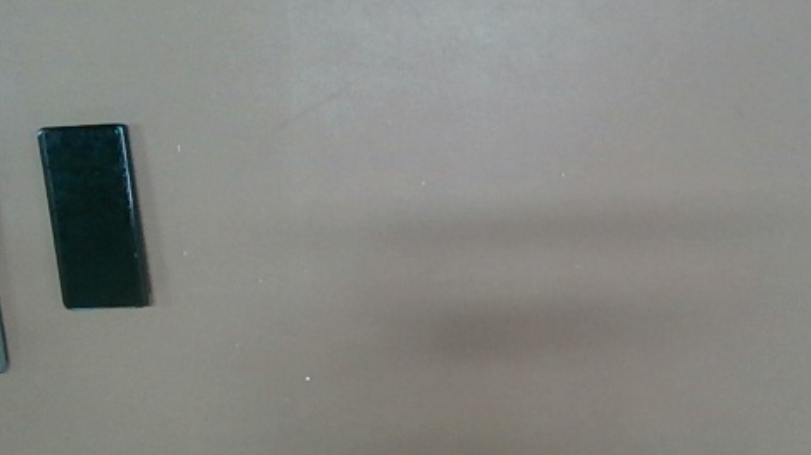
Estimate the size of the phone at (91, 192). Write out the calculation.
True span ≈ 15.8 cm
Endpoints: (81, 126), (109, 307)
Span in pixels = √((109 - 81)² + (307 - 126)²) = 183 px
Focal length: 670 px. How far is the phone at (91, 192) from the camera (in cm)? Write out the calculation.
Distance = focal length × true span / span in pixels = 670 × 15.8 / 183 = 57.8 cm
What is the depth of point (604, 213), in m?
0.571
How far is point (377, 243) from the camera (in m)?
0.576
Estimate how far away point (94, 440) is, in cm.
61.1
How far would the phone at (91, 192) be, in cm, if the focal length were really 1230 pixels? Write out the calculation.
Distance = focal length × true span / span in pixels = 1230 × 15.8 / 183 = 106.2 cm
